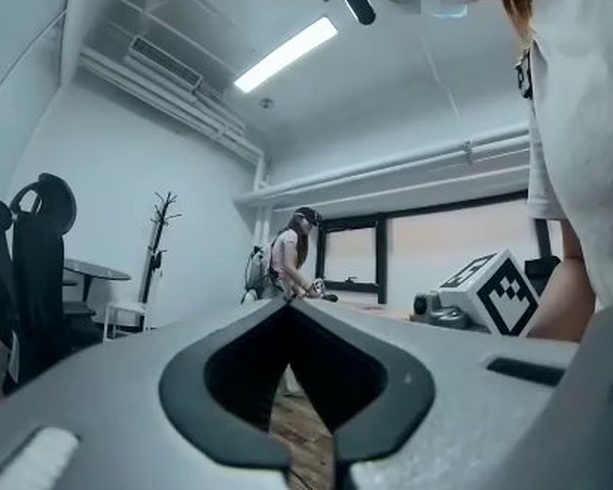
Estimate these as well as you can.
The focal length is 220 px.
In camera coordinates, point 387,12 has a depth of 1.37m.
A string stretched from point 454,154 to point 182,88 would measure 3.01m.
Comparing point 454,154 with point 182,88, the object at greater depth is point 182,88.
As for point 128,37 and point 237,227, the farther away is point 237,227.
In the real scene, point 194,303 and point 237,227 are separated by 1.30m, point to point.
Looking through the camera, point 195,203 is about 2.85m away.
